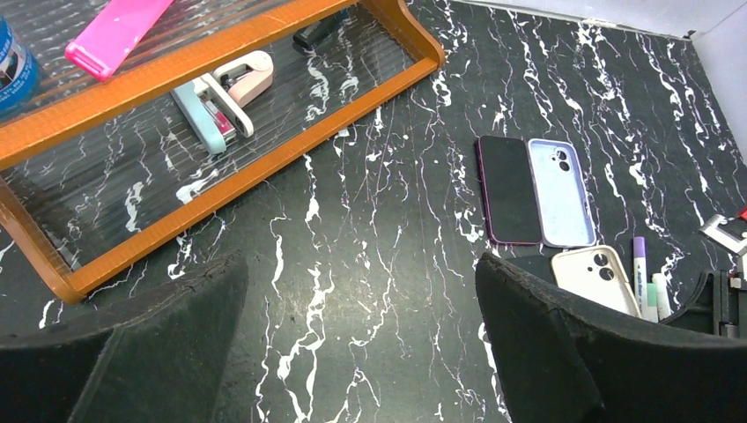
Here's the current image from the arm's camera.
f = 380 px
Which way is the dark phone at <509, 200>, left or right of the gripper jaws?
right
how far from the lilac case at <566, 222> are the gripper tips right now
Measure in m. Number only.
0.428
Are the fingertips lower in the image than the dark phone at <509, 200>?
yes
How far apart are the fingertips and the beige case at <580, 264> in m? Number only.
0.425
